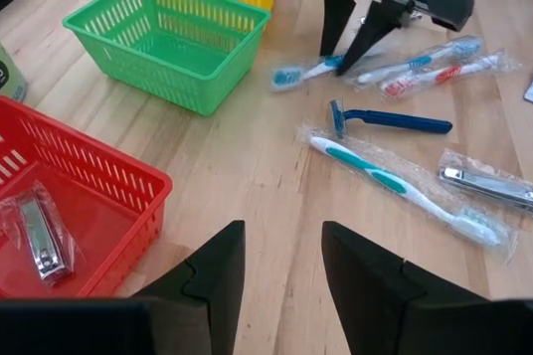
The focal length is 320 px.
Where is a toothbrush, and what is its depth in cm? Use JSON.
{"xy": [464, 225], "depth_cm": 23.8}
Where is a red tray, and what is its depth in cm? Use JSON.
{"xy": [5, 148], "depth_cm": 23.5}
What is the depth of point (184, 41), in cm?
35.6
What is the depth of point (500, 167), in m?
0.283
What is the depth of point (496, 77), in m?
0.353
